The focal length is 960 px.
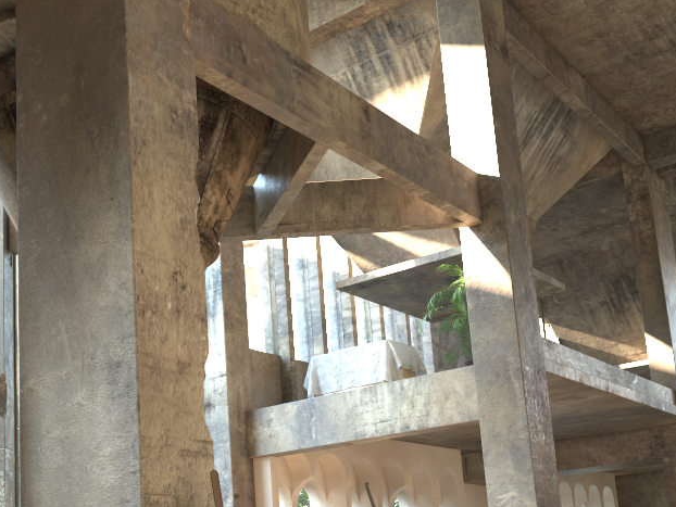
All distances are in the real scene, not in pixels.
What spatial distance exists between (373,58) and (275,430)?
5.67 m

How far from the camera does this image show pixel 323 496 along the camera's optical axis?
50.7 feet

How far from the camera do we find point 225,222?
32.8 feet

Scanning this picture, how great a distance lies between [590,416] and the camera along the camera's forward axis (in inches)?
625

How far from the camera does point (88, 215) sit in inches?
232

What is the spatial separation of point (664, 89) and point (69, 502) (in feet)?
47.8

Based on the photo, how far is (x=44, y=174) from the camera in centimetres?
624

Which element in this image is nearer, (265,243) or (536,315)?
(536,315)

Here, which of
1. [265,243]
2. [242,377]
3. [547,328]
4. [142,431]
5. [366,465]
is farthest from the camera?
[265,243]

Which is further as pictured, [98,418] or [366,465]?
[366,465]

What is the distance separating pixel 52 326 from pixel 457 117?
26.2 ft

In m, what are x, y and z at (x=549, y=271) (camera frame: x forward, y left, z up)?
(24.38, -5.23, -0.50)

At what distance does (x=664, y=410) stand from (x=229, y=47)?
10651mm

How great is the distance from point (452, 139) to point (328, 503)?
633cm

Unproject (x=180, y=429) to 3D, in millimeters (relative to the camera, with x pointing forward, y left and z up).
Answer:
(5501, 922, -1029)

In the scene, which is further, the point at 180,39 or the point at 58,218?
the point at 180,39

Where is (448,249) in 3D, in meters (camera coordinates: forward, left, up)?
(15.40, -1.73, 0.05)

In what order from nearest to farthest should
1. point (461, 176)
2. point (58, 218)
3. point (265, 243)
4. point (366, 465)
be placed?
point (58, 218)
point (461, 176)
point (366, 465)
point (265, 243)

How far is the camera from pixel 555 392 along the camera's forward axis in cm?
1351

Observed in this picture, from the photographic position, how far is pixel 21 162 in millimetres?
6416

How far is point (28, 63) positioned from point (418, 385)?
24.4 feet

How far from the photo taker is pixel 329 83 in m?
9.82

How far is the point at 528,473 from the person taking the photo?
435 inches
